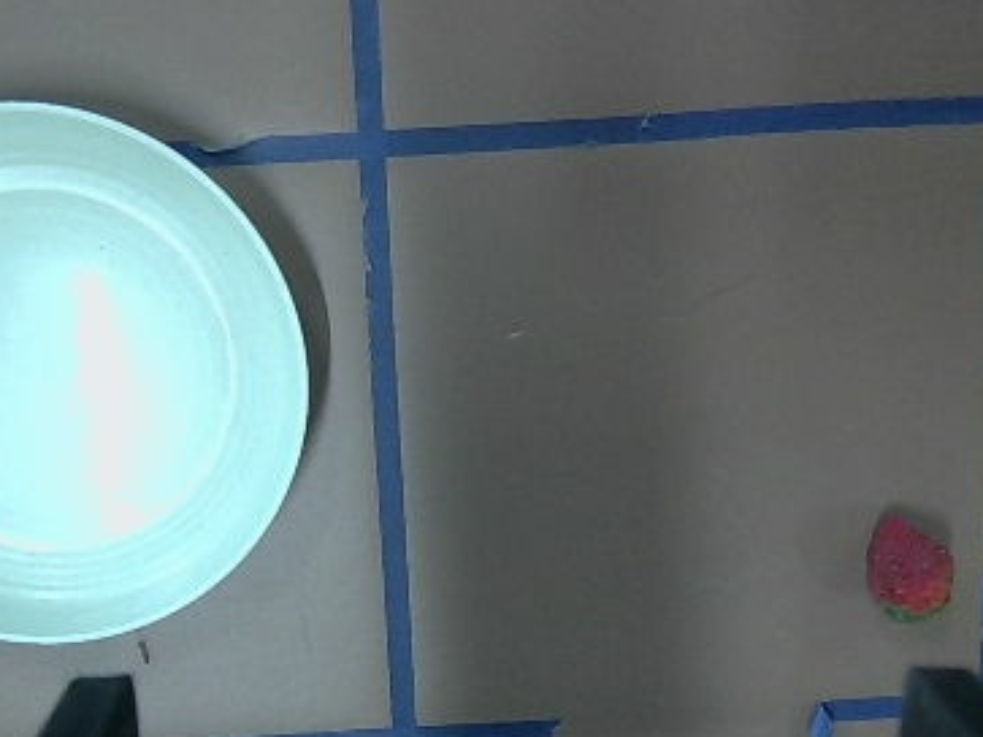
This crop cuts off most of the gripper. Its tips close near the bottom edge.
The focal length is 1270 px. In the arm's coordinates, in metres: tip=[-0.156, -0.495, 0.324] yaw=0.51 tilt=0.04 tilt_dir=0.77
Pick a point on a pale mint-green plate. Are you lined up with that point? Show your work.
Pale mint-green plate: at (33, 361)
Going straight down, the gripper lands at: (443, 334)
Gap right in the image ~ -0.153 m
Gap up in the image ~ -0.006 m
Image right, in the arm's axes = (cos(yaw), sin(yaw)) = (cos(0.51), sin(0.51)) = (0.873, 0.488)
Image up, in the arm's axes = (-sin(yaw), cos(yaw)) = (-0.488, 0.873)
Move = gap right * image right + gap up * image up = -0.153 * (0.873, 0.488) + (-0.006) * (-0.488, 0.873) = (-0.131, -0.080) m
New position = tip + move = (-0.156, -0.495) + (-0.131, -0.080) = (-0.287, -0.575) m
Length of the move = sqrt((-0.131)**2 + (-0.080)**2) = 0.153 m
Lined up (within 0.02 m)? 0.153 >= 0.02, so no
